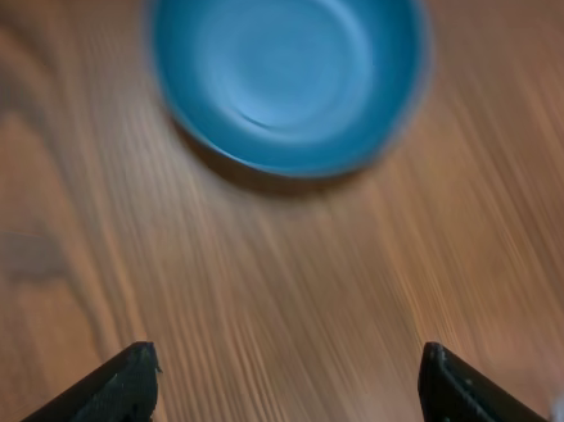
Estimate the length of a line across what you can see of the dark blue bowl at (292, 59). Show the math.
Real span ≈ 18.9 cm
Edges: (158, 80), (420, 80)
Span in the image = 420 − 158 = 262 px
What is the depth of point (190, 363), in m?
0.314
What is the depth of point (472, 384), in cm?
7.2
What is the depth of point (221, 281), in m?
0.322
